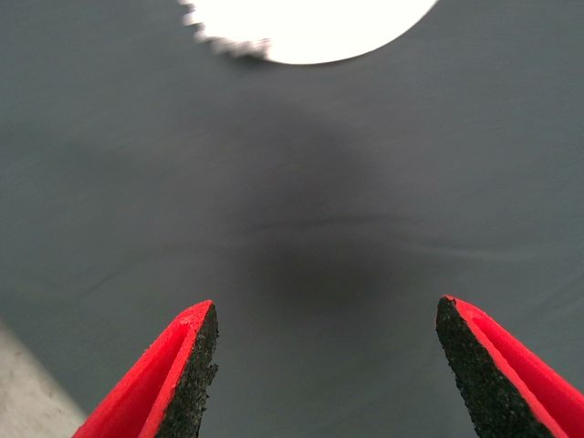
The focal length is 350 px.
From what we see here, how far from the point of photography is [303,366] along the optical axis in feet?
0.82

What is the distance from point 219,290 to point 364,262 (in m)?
0.09

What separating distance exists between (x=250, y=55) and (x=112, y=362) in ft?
0.75

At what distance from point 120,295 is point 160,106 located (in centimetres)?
12.6

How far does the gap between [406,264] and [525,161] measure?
0.09 m

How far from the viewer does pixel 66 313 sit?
0.778 ft

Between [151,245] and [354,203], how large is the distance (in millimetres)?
126

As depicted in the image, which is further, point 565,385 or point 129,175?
point 129,175

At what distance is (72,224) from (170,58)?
116mm

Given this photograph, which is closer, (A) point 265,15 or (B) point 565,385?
(B) point 565,385

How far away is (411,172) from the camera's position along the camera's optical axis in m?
0.20

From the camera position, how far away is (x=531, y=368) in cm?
7.0

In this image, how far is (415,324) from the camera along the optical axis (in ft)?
0.77

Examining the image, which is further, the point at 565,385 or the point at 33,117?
the point at 33,117

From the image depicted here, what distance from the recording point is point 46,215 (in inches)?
8.27

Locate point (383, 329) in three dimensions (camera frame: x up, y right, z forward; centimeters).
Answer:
(-7.0, 6.0, 23.7)

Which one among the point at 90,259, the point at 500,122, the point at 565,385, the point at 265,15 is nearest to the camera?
the point at 565,385

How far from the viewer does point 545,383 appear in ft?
0.22

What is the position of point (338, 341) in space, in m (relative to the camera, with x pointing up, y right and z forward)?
(-0.080, 0.031, 0.241)

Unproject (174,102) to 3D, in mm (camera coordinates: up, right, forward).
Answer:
(64, -62, 183)

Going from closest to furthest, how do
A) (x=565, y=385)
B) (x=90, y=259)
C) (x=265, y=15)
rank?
(x=565, y=385), (x=265, y=15), (x=90, y=259)

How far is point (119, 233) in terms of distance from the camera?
0.21 m

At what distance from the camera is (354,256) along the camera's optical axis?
0.22 metres
